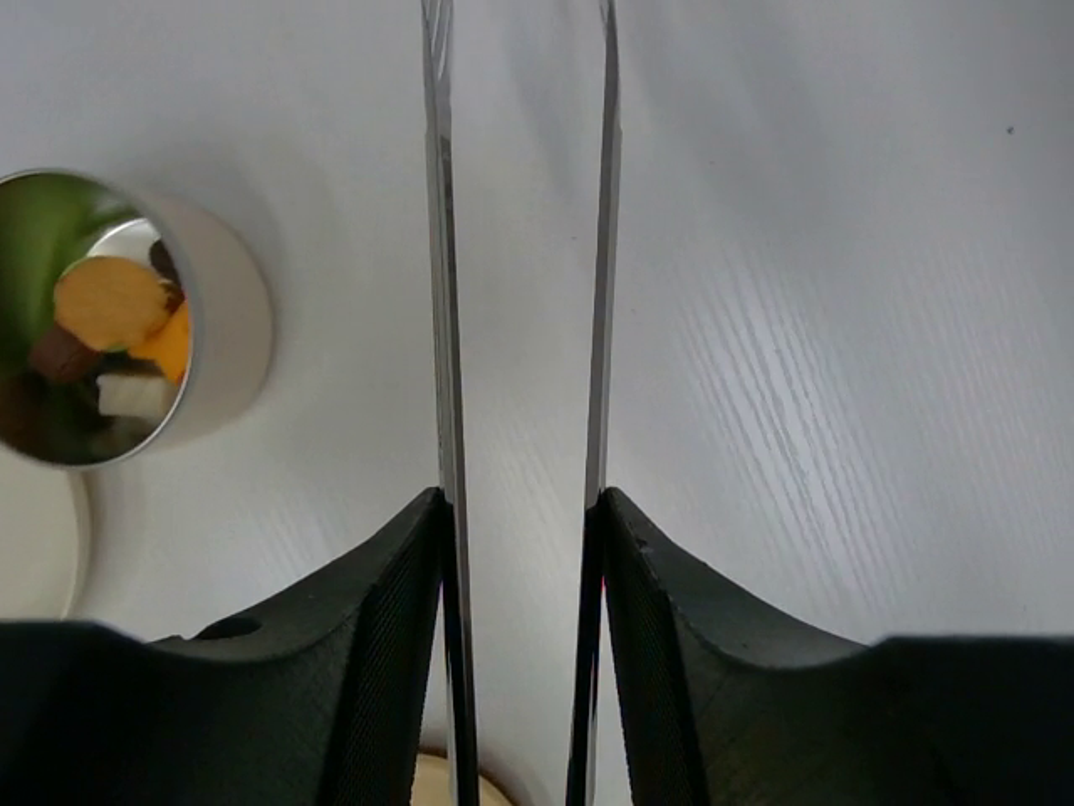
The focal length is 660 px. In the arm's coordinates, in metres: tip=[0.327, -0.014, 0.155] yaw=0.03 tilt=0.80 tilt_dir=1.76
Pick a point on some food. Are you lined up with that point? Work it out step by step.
Food: pixel (109, 298)
Going straight down, the gripper lands at: (576, 427)
Gap right in the image ≈ -0.199 m
Gap up in the image ≈ 0.054 m
Image right, in the arm's axes = (cos(yaw), sin(yaw)) = (cos(0.03), sin(0.03)) = (1.000, 0.030)
Image up, in the arm's axes = (-sin(yaw), cos(yaw)) = (-0.030, 1.000)
Move = gap right × image right + gap up × image up = -0.199 × (1.000, 0.030) + 0.054 × (-0.030, 1.000) = (-0.201, 0.048) m
Goal = tip + move = (0.327, -0.014) + (-0.201, 0.048) = (0.126, 0.034) m
Distance to move = √((-0.201)² + 0.048²) = 0.207 m
Lined up (within 0.02 m)? 0.207 ≥ 0.02, so no
